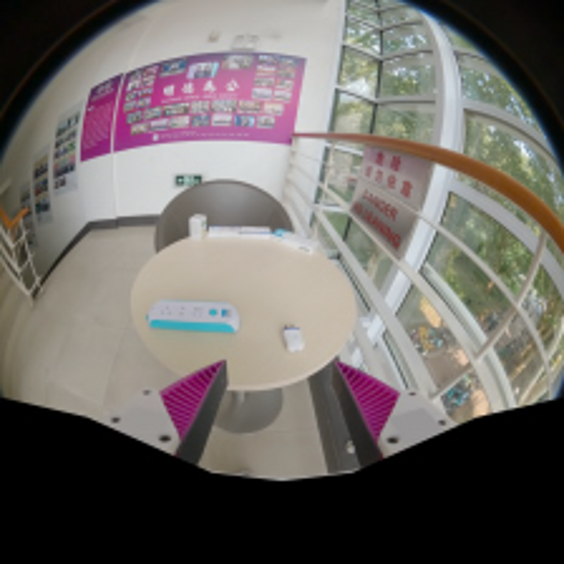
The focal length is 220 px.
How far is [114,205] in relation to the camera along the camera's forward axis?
6.966 ft

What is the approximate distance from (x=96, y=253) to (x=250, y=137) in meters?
2.158

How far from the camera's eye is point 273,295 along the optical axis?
0.531 m

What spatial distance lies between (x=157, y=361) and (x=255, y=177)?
2100 mm

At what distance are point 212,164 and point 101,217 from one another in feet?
5.834

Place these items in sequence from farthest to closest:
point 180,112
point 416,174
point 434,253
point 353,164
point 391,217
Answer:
1. point 353,164
2. point 180,112
3. point 434,253
4. point 391,217
5. point 416,174

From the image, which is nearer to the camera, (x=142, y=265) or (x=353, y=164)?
(x=142, y=265)

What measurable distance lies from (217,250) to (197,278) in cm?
15.0

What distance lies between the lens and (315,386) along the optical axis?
3.668ft

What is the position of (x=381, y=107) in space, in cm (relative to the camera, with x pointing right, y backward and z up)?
(121.8, -182.2, 214.0)

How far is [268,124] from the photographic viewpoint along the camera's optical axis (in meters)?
1.923

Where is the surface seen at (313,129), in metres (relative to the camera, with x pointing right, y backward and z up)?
(0.347, -2.015, 1.689)

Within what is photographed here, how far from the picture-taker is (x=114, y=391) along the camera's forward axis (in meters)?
0.824

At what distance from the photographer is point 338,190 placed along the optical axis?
104.12 inches

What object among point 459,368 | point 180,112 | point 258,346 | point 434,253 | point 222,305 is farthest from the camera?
point 180,112

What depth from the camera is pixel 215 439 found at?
82.7 cm

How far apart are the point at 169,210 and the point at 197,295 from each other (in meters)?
0.901

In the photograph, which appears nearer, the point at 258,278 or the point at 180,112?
the point at 258,278

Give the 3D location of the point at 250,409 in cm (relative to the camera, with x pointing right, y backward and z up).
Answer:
(-15.5, -94.0, -62.5)

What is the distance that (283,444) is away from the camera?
86.6cm

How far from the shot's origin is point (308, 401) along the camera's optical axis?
1090 mm

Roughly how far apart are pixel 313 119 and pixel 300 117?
145mm
